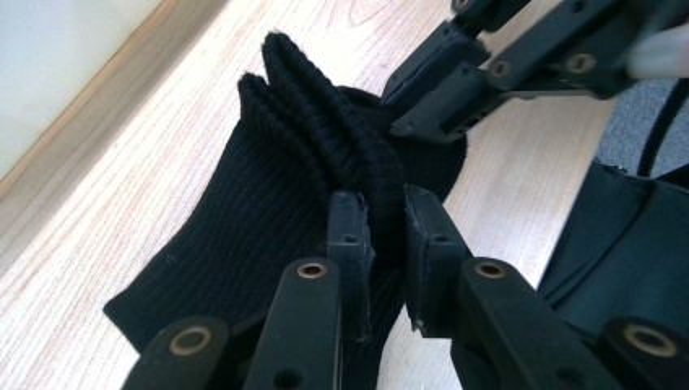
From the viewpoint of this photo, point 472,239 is 0.157 meters away.
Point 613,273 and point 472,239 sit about 0.138 meters from each other.
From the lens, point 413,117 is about 0.142 meters away.
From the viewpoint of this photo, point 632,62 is 0.088 meters away.
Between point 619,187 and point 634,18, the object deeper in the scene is point 619,187.
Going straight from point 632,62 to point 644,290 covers 0.201 meters.
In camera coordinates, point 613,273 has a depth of 0.225 meters.
